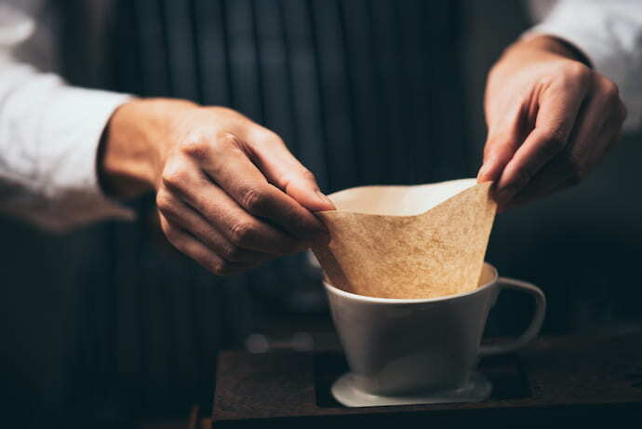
### What is the distance between the camera and the spot at pixel 46,133? Measure in m. No need to be exact. Just the number.
0.93

### Calculate the distance from the white porcelain near 421,343 to the textured paper near 407,238. Measure in m. No need to be exact. Just the number.
0.07

### Camera-wise, the textured paper or the spot at pixel 19,188, which is closer?
textured paper

### Compute the norm of the vector from the spot at pixel 454,285 to the spot at pixel 102,133. Measure in m. No need to be exact. Just the number.
0.35

### please estimate depth for the white porcelain
Measure in m. No need to be exact. Just the number.
0.69

